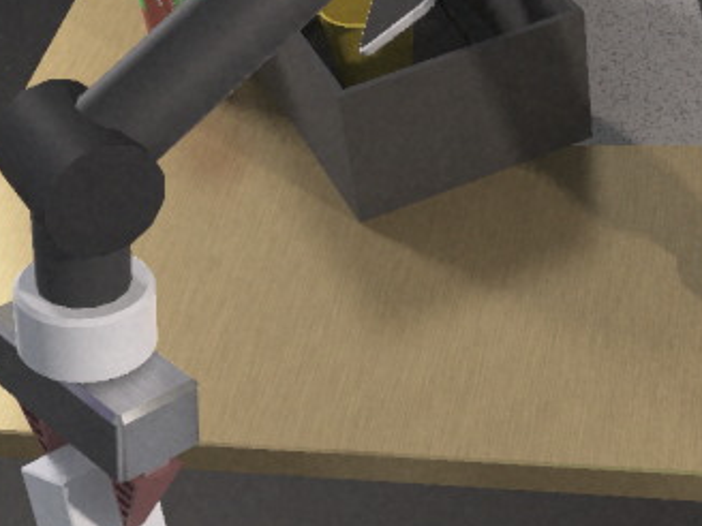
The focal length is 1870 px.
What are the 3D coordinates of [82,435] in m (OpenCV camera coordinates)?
(-0.141, 0.090, 0.990)

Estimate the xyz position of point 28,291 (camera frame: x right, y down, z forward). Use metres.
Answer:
(-0.167, 0.015, 0.978)

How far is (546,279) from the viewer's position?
4.419 feet

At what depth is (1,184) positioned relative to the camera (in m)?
1.519

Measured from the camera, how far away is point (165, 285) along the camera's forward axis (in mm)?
1399

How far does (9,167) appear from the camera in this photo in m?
0.939

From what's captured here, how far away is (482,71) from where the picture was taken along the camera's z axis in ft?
4.524

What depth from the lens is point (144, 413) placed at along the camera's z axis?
0.967 m

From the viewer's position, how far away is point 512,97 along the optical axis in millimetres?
1405

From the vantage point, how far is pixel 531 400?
4.130ft

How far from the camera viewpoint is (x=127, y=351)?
97.8 centimetres
